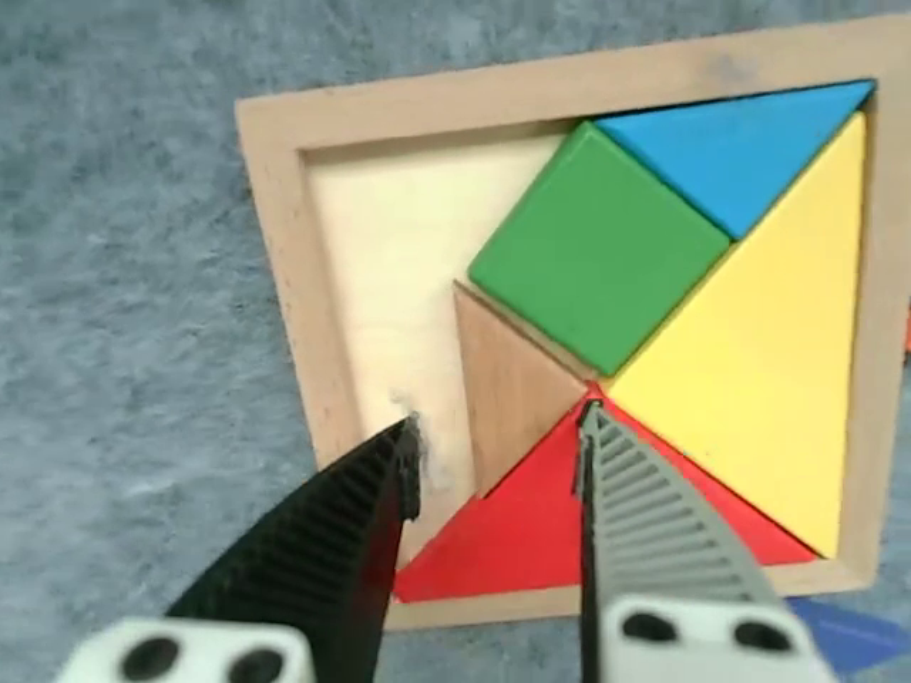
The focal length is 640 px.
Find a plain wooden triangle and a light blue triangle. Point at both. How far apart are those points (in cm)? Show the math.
Plain wooden triangle: at (520, 390), depth ≈ 12.9 cm
Light blue triangle: at (729, 152), depth ≈ 11.3 cm
Gap in the image plane ≈ 5.5 cm
Depth gap = 12.9 - 11.3 = 1.6 cm
Straight-line distance = sqrt(gap in the image plane^2 + depth gap^2) = sqrt(5.5^2 + 1.6^2) = 5.7 cm
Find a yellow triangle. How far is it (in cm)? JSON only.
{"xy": [742, 380], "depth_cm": 12.8}
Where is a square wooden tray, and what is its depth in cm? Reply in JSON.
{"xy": [385, 181], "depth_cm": 12.2}
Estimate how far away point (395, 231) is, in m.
0.13
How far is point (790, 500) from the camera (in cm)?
13.8
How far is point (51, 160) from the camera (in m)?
0.12
